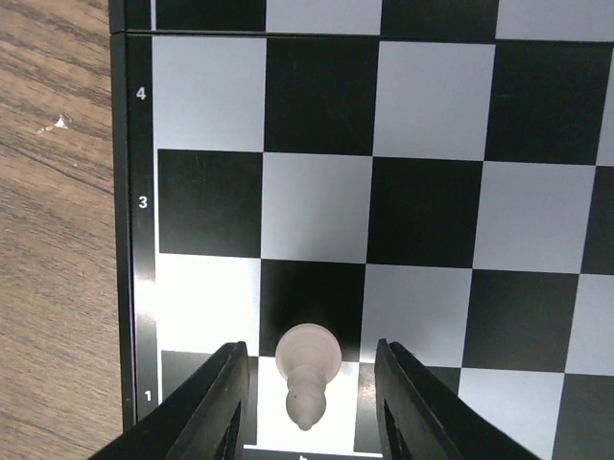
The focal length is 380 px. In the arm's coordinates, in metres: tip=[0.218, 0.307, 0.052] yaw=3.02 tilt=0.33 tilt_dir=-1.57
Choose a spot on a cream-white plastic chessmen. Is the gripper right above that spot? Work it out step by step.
Cream-white plastic chessmen: at (308, 354)
Where the gripper would land: (311, 358)
Gap right in the image ≈ -0.001 m
Gap up in the image ≈ -0.001 m
Image right, in the arm's axes = (cos(yaw), sin(yaw)) = (cos(3.02), sin(3.02)) = (-0.993, 0.121)
Image up, in the arm's axes = (-sin(yaw), cos(yaw)) = (-0.121, -0.993)
Move = gap right × image right + gap up × image up = -0.001 × (-0.993, 0.121) + (-0.001) × (-0.121, -0.993) = (0.001, 0.001) m
Target = tip + move = (0.218, 0.307) + (0.001, 0.001) = (0.219, 0.308) m
Length of the move = √(0.001² + 0.001²) = 0.001 m
Lined up (within 0.02 m)? 0.001 < 0.02, so yes
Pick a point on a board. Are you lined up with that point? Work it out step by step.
Board: at (371, 170)
Where the gripper would land: (311, 358)
Gap right in the image ≈ 0.016 m
Gap up in the image ≈ 0.050 m
Image right, in the arm's axes = (cos(yaw), sin(yaw)) = (cos(3.02), sin(3.02)) = (-0.993, 0.121)
Image up, in the arm's axes = (-sin(yaw), cos(yaw)) = (-0.121, -0.993)
Move = gap right × image right + gap up × image up = 0.016 × (-0.993, 0.121) + 0.050 × (-0.121, -0.993) = (-0.022, -0.048) m
Target = tip + move = (0.218, 0.307) + (-0.022, -0.048) = (0.196, 0.259) m
Length of the move = √((-0.022)² + (-0.048)²) = 0.053 m
Lined up (within 0.02 m)? 0.053 ≥ 0.02, so no
